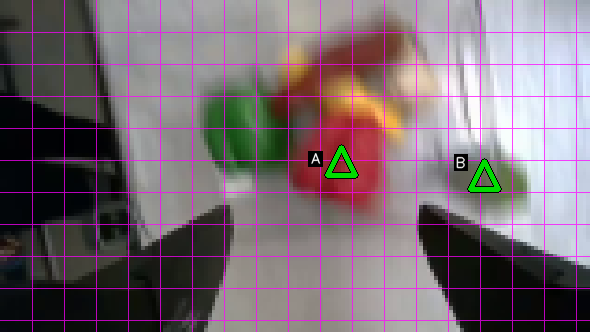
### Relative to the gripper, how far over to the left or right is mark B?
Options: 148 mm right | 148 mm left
148 mm right

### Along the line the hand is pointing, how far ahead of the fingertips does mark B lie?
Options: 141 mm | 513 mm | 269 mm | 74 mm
141 mm

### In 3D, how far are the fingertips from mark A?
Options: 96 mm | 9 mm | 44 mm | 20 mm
96 mm

